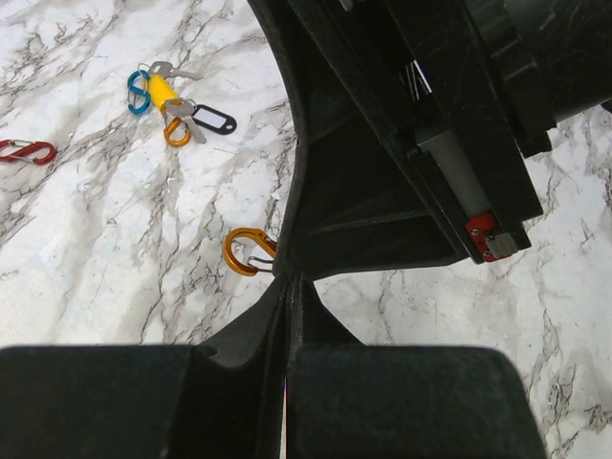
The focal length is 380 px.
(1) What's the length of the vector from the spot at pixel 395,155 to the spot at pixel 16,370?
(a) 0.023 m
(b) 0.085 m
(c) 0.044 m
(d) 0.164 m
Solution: (b) 0.085 m
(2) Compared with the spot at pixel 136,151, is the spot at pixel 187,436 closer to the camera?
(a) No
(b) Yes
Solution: (b) Yes
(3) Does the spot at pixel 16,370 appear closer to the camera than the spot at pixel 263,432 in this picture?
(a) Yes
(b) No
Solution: (a) Yes
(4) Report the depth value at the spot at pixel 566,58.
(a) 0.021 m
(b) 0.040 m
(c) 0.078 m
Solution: (c) 0.078 m
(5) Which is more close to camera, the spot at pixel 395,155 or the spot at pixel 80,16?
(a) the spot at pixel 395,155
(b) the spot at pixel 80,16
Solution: (a) the spot at pixel 395,155
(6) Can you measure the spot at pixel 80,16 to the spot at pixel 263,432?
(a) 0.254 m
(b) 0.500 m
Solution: (b) 0.500 m
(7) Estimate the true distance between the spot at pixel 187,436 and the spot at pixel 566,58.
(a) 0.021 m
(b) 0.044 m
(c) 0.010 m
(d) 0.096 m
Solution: (d) 0.096 m
